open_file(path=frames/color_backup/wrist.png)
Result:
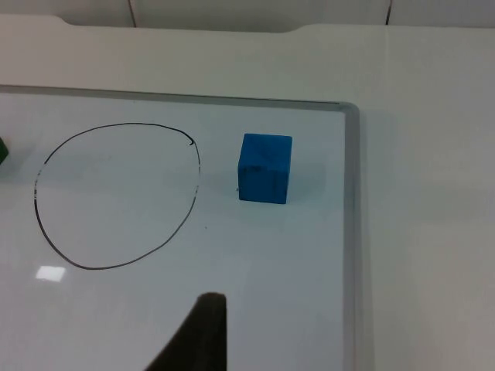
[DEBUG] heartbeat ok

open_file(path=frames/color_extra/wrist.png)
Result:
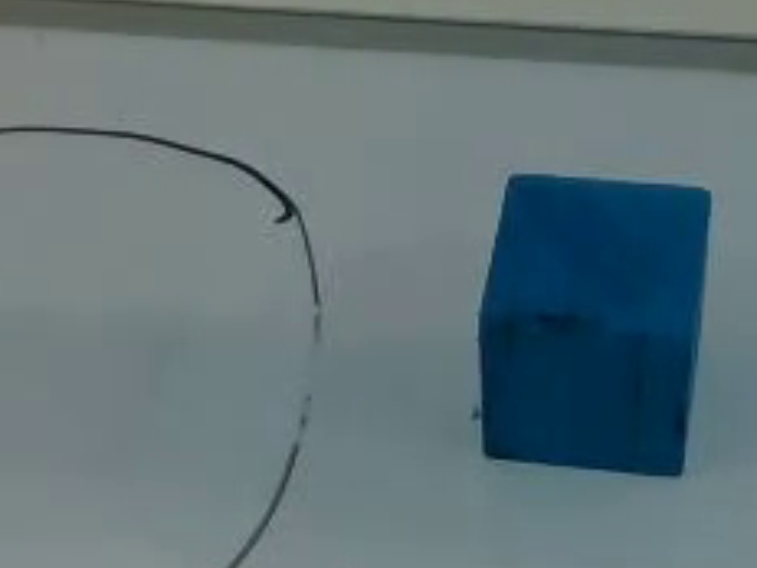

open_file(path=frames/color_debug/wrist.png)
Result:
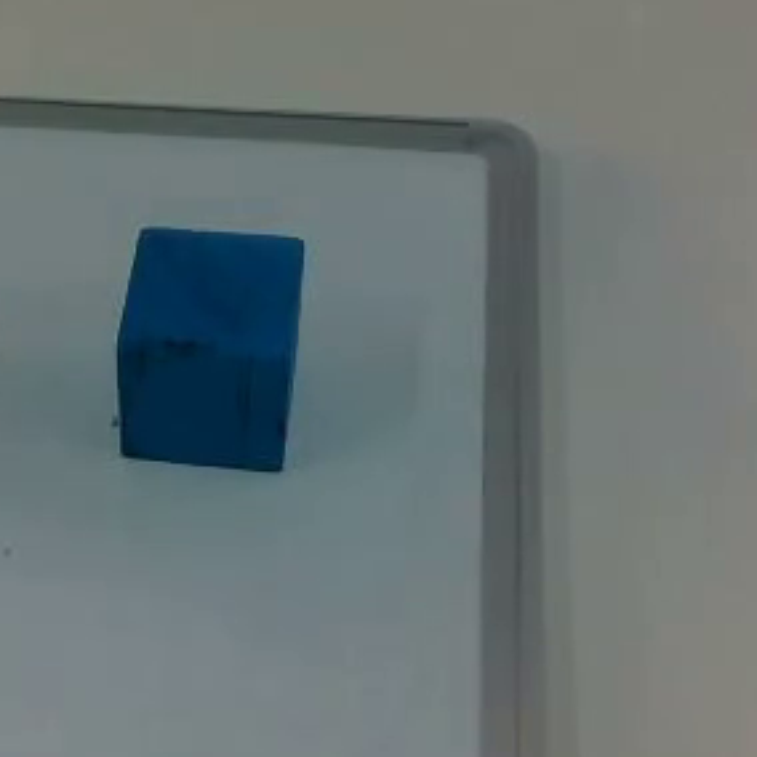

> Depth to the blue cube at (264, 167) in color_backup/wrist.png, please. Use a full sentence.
The z-distance from the camera to the blue cube at (264, 167) in color_backup/wrist.png is 44.2 centimeters.
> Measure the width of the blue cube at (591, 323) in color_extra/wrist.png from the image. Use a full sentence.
For the blue cube at (591, 323) in color_extra/wrist.png, the width is 4.9 centimeters.
